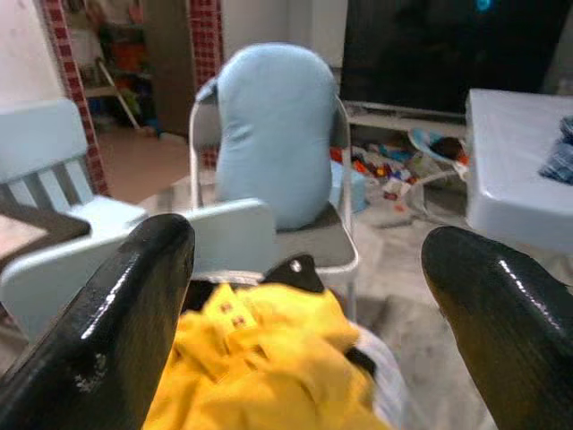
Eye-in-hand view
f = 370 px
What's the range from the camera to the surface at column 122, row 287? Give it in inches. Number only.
2.5
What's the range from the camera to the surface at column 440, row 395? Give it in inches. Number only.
39.1
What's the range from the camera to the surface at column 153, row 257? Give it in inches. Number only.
2.9
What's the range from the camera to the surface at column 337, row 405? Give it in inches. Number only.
10.6
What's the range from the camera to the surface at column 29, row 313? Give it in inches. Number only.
16.8
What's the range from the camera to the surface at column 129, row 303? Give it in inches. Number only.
2.5
